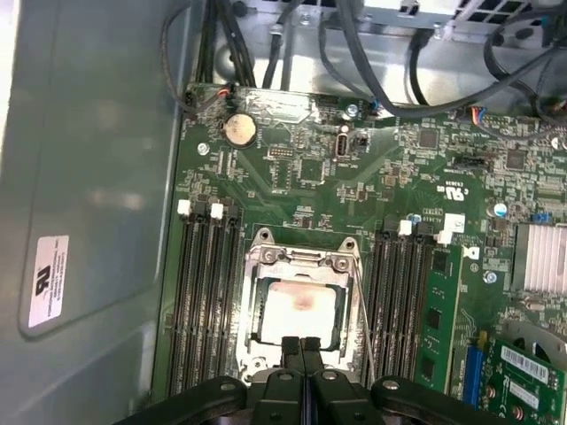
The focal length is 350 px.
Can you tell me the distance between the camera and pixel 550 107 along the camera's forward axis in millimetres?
227

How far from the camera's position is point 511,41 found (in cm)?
24.5

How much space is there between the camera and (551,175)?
0.744 ft

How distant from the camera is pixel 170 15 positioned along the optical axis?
0.197 meters

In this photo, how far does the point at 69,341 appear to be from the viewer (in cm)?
13.8

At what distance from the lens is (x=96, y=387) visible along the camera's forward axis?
0.166 metres

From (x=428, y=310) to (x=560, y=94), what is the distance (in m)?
0.168

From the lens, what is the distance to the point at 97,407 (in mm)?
170

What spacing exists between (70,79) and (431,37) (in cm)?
23.0

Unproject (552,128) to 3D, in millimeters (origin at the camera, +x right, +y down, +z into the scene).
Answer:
(174, -56, 223)

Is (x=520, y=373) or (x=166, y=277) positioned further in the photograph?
(x=166, y=277)

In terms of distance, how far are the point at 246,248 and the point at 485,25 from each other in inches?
8.72

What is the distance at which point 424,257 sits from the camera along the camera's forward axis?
0.223 m

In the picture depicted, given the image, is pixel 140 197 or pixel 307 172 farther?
pixel 307 172

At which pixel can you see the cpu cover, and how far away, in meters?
[302,258], 0.223 meters

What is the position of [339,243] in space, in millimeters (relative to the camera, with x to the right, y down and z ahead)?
(38, 17, 229)

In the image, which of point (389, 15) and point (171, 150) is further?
point (171, 150)

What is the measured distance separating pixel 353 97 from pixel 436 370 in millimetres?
175
